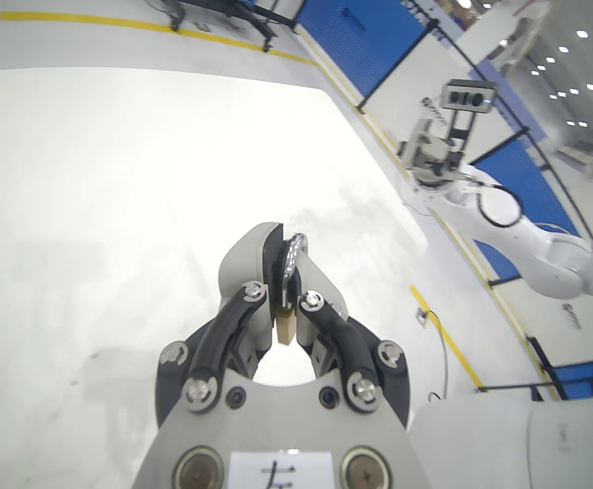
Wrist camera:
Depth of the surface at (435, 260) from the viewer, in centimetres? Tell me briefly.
Depth: 248.4 cm.

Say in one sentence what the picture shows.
The picture shows a robot gripper holding a small metallic object over a white table, with another robot arm nearby.

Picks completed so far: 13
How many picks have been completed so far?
13 picks

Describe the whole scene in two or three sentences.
A gripper with black linkages and grey fingers holds a small shiny metal item above a large white surface. To the right, a white robot arm with a camera-like device stands near blue and white panels. Yellow lines mark the pale floor around the work area.

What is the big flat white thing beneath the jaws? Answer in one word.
Table

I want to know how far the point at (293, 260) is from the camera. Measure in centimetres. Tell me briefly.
Around 11.5 cm.

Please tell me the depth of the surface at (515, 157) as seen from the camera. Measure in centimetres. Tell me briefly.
236.5 cm, roughly.

